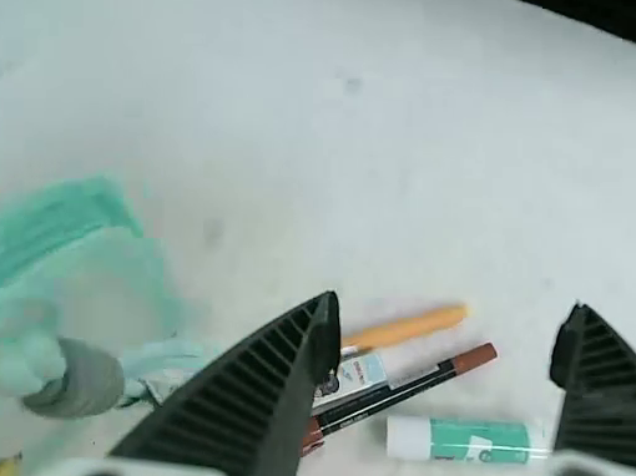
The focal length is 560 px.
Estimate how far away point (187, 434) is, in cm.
8.8
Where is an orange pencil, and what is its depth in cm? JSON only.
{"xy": [407, 327], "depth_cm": 30.6}
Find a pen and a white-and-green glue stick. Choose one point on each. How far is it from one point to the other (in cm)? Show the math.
Pen: pixel (400, 383), depth ~ 29.3 cm
White-and-green glue stick: pixel (463, 436), depth ~ 27.6 cm
Difference across the image ~ 3.6 cm
Depth difference = 29.3 - 27.6 = 1.7 cm
Straight-line distance = sqrt(difference across the image**2 + depth difference**2) = sqrt(3.6**2 + 1.7**2) = 4.0 cm
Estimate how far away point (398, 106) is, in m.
0.37
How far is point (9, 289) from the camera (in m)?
0.31
